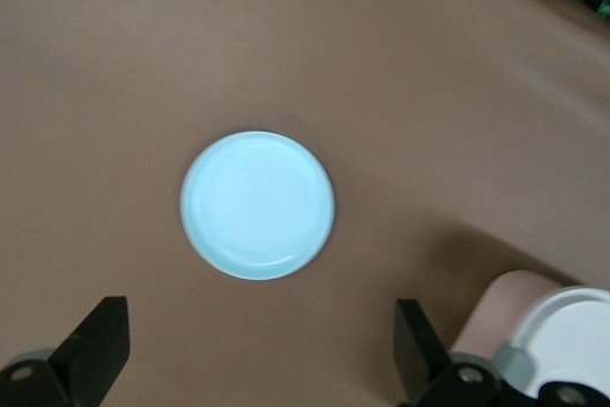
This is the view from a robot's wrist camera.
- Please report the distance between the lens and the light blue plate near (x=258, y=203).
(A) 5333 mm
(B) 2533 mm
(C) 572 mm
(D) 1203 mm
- (C)
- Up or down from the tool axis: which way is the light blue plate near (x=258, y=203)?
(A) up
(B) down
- (B)
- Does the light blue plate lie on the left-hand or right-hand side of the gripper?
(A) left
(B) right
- (A)
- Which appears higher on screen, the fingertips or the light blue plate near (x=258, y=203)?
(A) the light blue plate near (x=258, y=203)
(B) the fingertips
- (A)
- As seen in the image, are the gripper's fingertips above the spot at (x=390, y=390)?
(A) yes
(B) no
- (A)
